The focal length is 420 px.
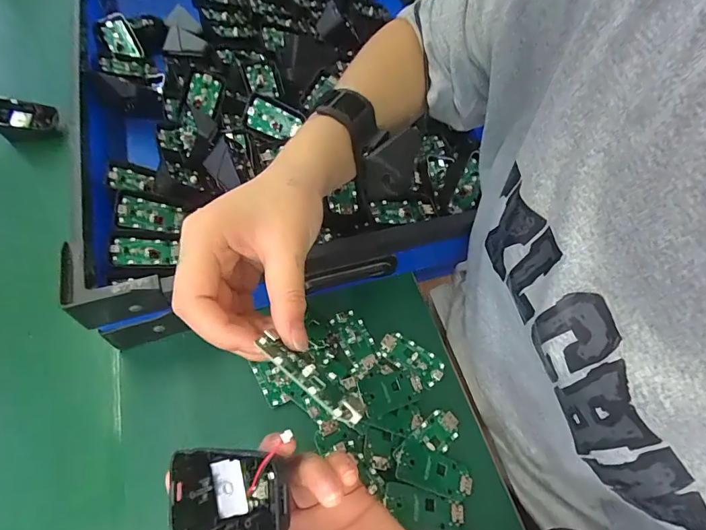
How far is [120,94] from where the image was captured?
48.8 centimetres

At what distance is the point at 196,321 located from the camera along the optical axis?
7.97 inches

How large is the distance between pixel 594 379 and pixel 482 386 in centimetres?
19.0

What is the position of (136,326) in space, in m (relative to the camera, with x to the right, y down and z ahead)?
(-0.190, 0.054, 0.367)

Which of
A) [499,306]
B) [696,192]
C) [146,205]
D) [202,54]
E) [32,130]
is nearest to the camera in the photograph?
[696,192]

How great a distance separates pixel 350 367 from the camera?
0.39 metres

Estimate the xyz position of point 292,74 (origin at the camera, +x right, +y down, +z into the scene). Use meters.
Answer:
(-0.072, -0.227, 0.505)

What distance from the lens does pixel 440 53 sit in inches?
13.31

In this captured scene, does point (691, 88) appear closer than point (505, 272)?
Yes

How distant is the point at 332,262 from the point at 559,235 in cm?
19.7

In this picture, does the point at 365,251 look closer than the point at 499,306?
No

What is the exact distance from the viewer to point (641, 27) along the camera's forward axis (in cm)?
19.6

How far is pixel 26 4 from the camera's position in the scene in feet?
2.88

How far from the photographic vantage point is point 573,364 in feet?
0.78

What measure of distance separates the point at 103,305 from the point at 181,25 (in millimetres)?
448

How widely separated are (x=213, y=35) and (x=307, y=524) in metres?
0.62

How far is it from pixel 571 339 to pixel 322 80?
1.336 ft

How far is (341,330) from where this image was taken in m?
0.41

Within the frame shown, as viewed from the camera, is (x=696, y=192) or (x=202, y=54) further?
(x=202, y=54)

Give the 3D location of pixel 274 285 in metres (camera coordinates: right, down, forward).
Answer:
(-0.042, 0.011, 0.222)

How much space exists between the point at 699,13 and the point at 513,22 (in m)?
0.12

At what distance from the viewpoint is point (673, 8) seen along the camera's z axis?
0.19 m

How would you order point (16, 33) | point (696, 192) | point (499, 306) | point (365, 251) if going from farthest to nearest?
point (16, 33) → point (365, 251) → point (499, 306) → point (696, 192)
